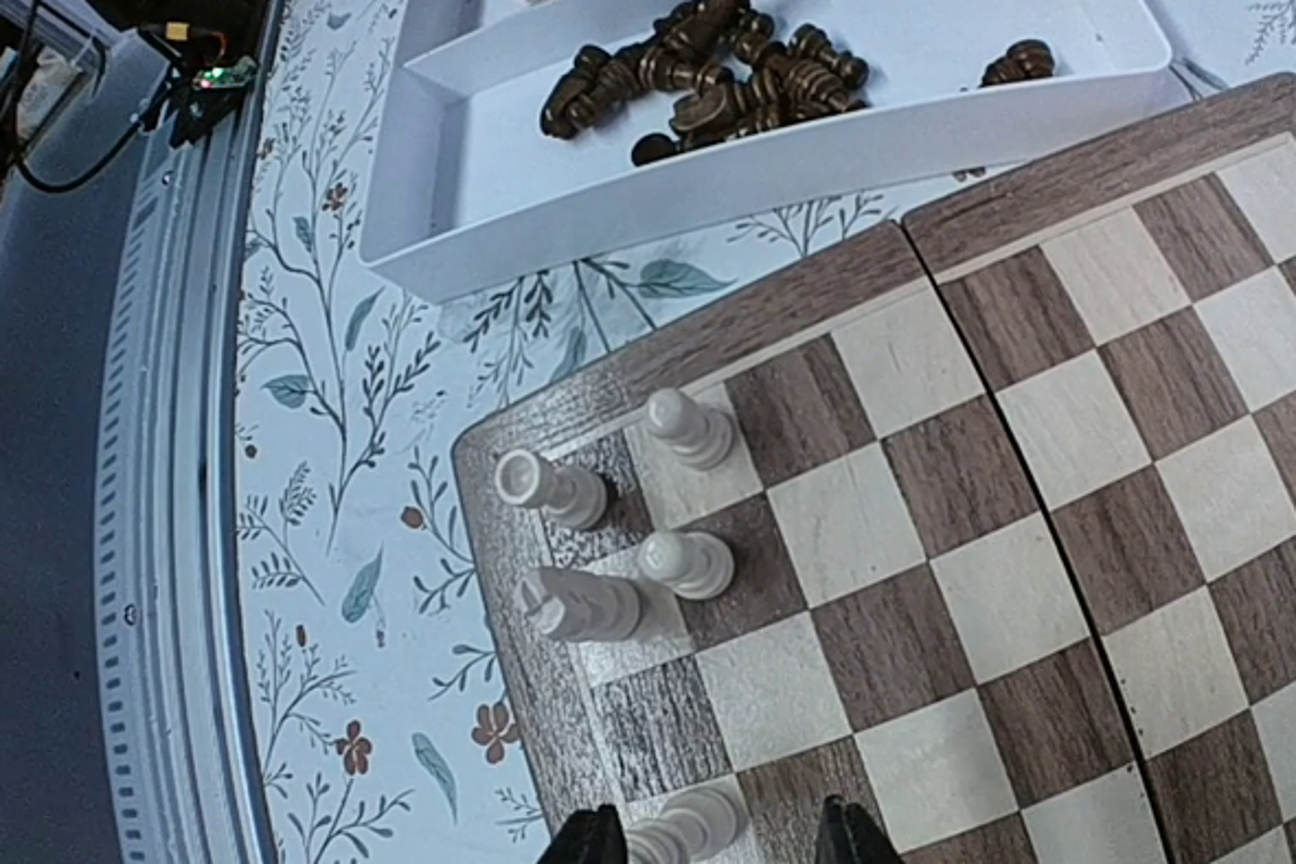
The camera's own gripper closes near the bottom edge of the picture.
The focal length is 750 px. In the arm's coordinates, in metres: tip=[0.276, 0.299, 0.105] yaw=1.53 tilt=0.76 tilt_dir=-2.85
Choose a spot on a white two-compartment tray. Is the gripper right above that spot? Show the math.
White two-compartment tray: at (479, 88)
Where the gripper would land: (810, 762)
Error right in the picture ≈ -0.125 m
Error up in the picture ≈ 0.251 m
Picture right, in the arm's axes = (cos(yaw), sin(yaw)) = (cos(1.53), sin(1.53)) = (0.041, 0.999)
Picture up, in the arm's axes = (-sin(yaw), cos(yaw)) = (-0.999, 0.041)
Move = error right * picture right + error up * picture up = -0.125 * (0.041, 0.999) + 0.251 * (-0.999, 0.041) = (-0.256, -0.115) m
New position = tip + move = (0.276, 0.299) + (-0.256, -0.115) = (0.020, 0.184) m
Distance to move = sqrt((-0.256)^2 + (-0.115)^2) = 0.281 m
Lined up (within 0.02 m)? 0.281 >= 0.02, so no
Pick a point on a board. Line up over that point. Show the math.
Board: at (1055, 503)
Where the gripper would land: (810, 762)
Error right in the picture ≈ 0.060 m
Error up in the picture ≈ 0.054 m
Picture right, in the arm's axes = (cos(yaw), sin(yaw)) = (cos(1.53), sin(1.53)) = (0.041, 0.999)
Picture up, in the arm's axes = (-sin(yaw), cos(yaw)) = (-0.999, 0.041)
Move = error right * picture right + error up * picture up = 0.060 * (0.041, 0.999) + 0.054 * (-0.999, 0.041) = (-0.051, 0.062) m
New position = tip + move = (0.276, 0.299) + (-0.051, 0.062) = (0.225, 0.361) m
Distance to move = sqrt((-0.051)^2 + 0.062^2) = 0.080 m
Lined up already (within 0.02 m)? 0.080 >= 0.02, so no
